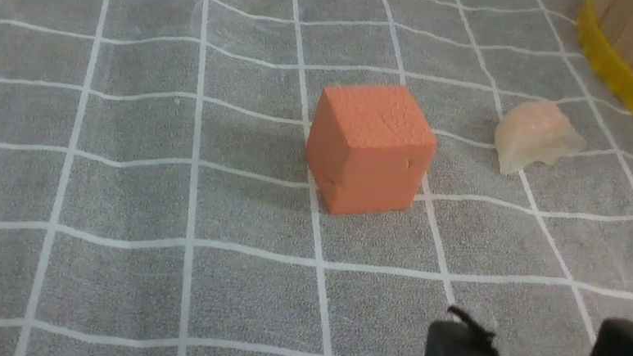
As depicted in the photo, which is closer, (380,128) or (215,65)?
(380,128)

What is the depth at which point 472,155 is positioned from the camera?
332mm

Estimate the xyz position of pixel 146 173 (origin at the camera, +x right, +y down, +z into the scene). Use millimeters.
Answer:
(-64, -2, 276)

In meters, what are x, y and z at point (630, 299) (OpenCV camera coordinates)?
(0.118, 0.046, 0.292)

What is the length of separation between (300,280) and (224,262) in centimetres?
2.7

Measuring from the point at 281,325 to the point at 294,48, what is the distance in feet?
0.529

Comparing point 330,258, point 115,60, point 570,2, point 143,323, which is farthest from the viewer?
point 570,2

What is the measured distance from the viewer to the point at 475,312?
26.9cm

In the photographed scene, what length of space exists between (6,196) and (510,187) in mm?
203

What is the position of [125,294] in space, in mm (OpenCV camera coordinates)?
(-62, 38, 237)

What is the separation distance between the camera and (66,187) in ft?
0.862

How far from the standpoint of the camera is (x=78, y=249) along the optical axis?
0.245m

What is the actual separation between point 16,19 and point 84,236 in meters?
0.133

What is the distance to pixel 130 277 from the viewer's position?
0.794 feet

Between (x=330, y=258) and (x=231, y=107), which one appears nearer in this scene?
(x=330, y=258)

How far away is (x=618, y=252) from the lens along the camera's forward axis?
1.016 feet

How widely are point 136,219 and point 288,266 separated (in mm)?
57

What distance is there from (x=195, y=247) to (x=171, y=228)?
0.012m

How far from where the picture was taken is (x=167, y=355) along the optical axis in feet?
0.738

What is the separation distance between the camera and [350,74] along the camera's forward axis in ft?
1.159

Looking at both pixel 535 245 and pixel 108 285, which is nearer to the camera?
pixel 108 285

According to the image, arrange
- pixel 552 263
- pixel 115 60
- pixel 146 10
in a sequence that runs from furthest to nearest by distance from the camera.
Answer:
pixel 146 10 → pixel 115 60 → pixel 552 263

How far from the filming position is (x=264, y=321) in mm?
243
